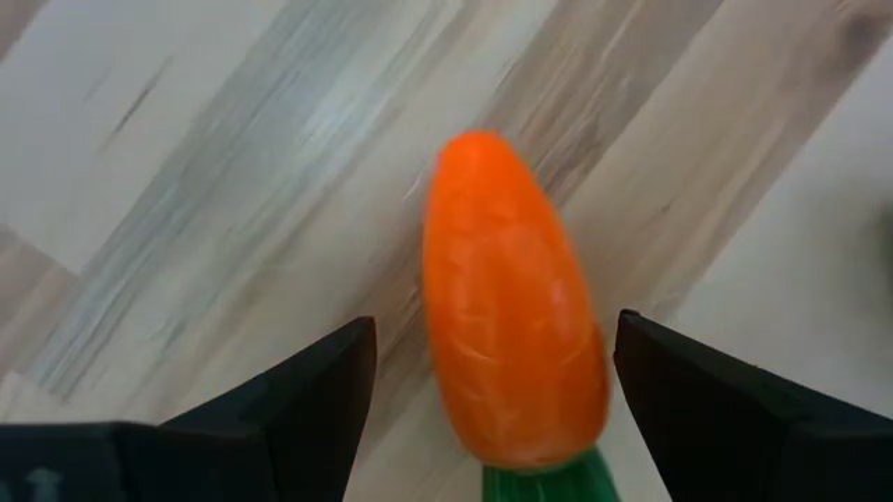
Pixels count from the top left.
how far is the hand from the orange carrot at the finger tips about 0.8 inches
